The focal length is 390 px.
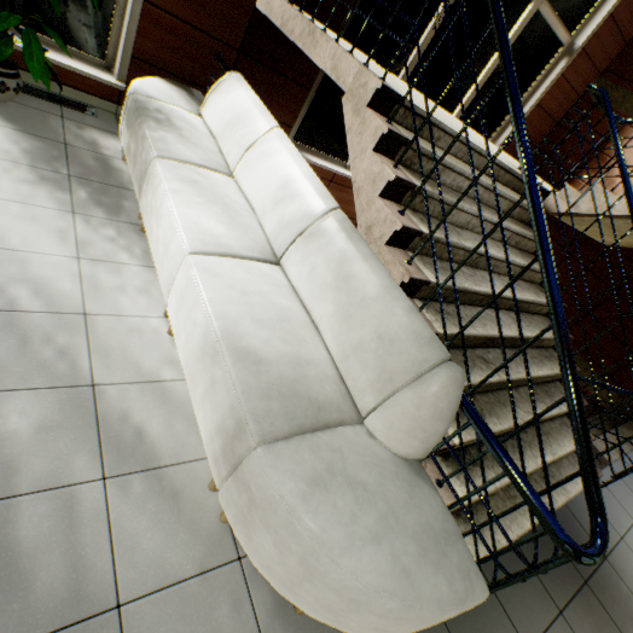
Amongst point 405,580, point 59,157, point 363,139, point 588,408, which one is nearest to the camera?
point 405,580

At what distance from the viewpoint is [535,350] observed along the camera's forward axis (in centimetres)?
361

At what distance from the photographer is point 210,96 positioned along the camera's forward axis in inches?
142

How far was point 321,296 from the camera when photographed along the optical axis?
2206mm

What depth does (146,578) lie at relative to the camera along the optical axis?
1.56 meters

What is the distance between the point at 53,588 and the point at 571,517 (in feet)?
12.2

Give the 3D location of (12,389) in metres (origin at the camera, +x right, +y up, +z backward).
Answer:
(-1.39, -0.34, -1.81)

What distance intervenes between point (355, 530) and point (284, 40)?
4.90 metres

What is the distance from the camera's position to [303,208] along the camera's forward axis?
8.20ft

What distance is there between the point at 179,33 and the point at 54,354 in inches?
142

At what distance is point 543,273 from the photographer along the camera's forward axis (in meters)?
1.83

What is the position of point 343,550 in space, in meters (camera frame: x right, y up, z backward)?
(0.10, -0.85, -1.40)

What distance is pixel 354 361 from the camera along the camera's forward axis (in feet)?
6.48

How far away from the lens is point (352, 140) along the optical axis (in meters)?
2.79

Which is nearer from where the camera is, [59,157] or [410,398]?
[410,398]

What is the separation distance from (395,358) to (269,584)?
1.18 meters

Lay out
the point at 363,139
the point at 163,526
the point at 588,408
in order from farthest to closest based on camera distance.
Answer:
the point at 588,408
the point at 363,139
the point at 163,526

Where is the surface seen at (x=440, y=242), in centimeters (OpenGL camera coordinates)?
(87, 52, -269)

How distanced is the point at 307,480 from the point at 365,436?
0.43 m

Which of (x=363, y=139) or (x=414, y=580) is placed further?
(x=363, y=139)

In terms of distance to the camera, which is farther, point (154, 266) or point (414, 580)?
point (154, 266)

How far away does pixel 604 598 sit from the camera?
2.76m

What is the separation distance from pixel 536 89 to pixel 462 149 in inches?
183
